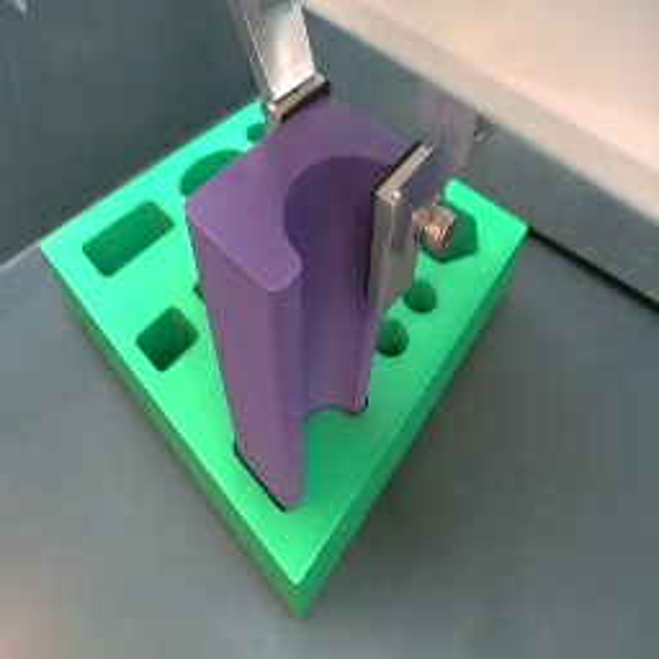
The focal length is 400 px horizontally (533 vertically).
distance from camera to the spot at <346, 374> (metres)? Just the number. 0.185
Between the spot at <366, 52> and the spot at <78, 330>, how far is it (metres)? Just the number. 0.318
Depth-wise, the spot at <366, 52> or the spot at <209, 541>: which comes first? spot at <209, 541>
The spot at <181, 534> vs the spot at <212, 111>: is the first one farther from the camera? Nope
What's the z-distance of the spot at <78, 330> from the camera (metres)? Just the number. 0.289
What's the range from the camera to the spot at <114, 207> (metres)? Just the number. 0.273
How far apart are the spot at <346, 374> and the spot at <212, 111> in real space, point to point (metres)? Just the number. 0.325
